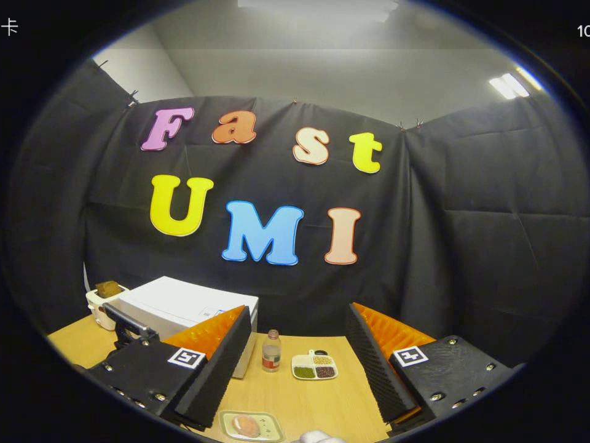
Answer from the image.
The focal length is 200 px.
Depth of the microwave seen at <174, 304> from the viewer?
About 18.5 in.
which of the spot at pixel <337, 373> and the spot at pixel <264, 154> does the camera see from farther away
The spot at pixel <264, 154>, by depth.
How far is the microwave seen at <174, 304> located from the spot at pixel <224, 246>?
Around 18.2 in, point to point.
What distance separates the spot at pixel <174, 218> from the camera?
Close to 33.8 in.
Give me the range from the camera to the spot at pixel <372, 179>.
Depth: 40.1 in.
